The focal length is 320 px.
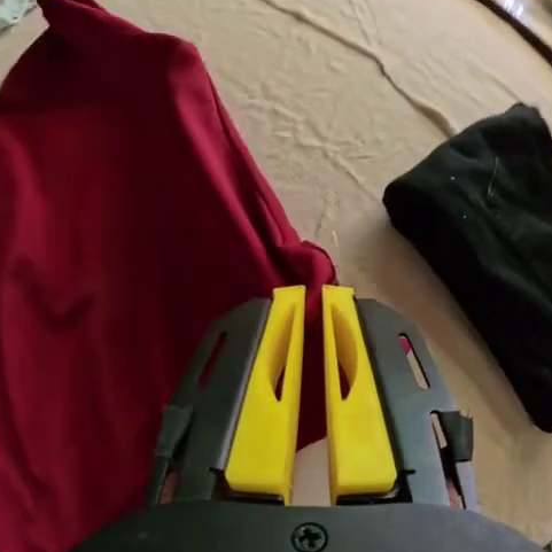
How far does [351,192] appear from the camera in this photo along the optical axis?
0.987ft

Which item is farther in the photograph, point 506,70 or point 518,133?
point 506,70

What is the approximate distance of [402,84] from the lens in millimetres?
350

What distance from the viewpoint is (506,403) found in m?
0.25

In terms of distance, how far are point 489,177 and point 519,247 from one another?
0.243ft

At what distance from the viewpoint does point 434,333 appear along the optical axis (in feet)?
0.87

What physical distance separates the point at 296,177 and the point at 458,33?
0.45 m

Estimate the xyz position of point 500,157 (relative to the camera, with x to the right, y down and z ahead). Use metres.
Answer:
(0.234, -0.129, 0.274)

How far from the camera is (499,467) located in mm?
230

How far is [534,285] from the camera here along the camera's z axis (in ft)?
0.77

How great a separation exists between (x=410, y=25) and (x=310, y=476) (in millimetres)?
614

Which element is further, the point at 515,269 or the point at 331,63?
the point at 331,63

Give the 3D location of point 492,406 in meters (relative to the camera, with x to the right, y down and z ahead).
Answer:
(0.207, 0.125, 0.248)

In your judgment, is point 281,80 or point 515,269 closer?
point 515,269

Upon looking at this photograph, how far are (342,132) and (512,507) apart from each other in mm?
440

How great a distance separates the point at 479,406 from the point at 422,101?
1.175ft

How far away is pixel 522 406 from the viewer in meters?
0.25

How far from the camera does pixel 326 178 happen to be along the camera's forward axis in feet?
0.99

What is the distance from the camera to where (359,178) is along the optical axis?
30.6 cm

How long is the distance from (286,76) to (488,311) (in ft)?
1.10

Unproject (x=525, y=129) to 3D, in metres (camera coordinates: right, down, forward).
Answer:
(0.281, -0.175, 0.277)
